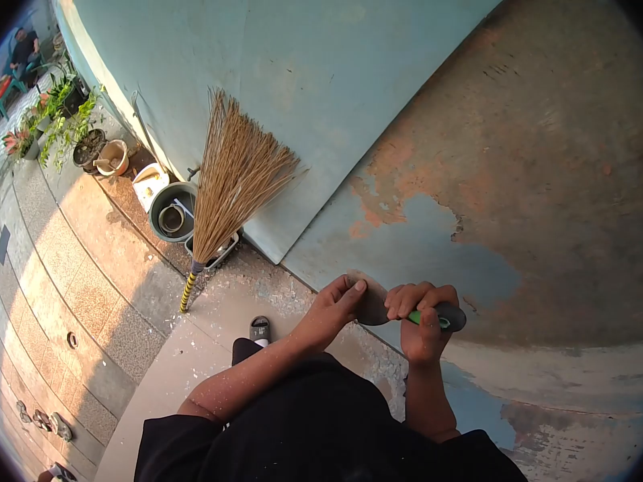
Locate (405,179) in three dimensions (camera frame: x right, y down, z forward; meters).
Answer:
(0.124, -0.091, 0.342)

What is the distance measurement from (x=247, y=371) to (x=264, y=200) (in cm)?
36.5

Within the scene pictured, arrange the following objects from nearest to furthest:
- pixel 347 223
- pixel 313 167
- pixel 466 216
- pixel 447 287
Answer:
pixel 447 287 → pixel 466 216 → pixel 313 167 → pixel 347 223

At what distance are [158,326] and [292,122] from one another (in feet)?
4.550

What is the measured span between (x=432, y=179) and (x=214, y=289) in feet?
4.294

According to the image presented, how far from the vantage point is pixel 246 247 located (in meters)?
1.421

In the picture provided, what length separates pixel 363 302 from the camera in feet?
1.233

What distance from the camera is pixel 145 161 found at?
4.309 ft

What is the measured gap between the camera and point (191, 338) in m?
1.204

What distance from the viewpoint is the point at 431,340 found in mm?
231

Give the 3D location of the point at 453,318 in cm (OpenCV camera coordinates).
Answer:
(13.5, 7.9, 21.9)

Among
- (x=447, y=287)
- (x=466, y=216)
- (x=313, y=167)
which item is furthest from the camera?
(x=313, y=167)

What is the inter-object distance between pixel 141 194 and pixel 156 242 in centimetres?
35.3

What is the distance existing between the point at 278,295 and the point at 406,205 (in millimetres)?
1157

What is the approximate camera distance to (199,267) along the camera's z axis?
88.0cm

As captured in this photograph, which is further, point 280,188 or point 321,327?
point 280,188

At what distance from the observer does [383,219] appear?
462 millimetres

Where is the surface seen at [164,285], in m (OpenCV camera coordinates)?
(-0.929, 0.258, 1.229)

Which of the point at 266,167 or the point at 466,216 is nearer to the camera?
the point at 466,216

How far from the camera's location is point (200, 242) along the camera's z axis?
2.366ft

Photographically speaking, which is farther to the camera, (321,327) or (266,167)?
(266,167)

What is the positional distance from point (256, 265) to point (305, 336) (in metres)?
1.135

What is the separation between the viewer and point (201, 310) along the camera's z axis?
126.2cm
